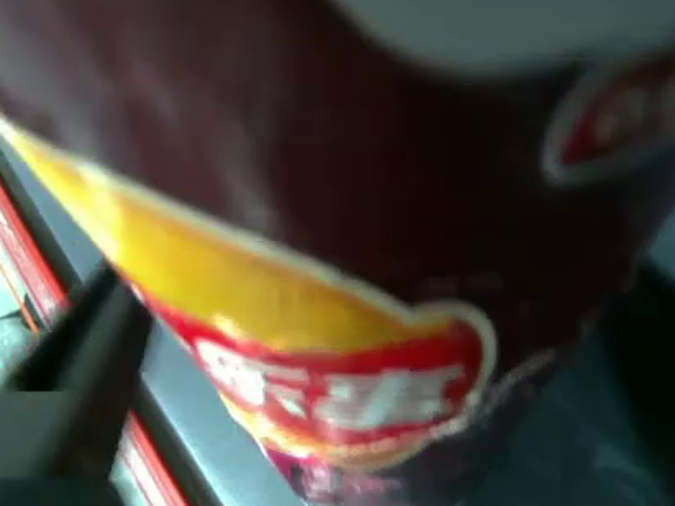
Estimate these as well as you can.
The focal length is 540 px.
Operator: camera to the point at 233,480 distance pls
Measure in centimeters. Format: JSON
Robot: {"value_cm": 20.8}
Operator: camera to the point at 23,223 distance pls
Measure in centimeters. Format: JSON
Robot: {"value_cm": 27.6}
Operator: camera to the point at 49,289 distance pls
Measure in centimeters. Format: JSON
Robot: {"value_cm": 25.1}
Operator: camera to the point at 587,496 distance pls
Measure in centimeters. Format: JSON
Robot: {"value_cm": 18.7}
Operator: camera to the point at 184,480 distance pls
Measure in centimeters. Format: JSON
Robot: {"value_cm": 21.1}
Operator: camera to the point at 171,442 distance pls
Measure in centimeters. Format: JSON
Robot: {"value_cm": 22.0}
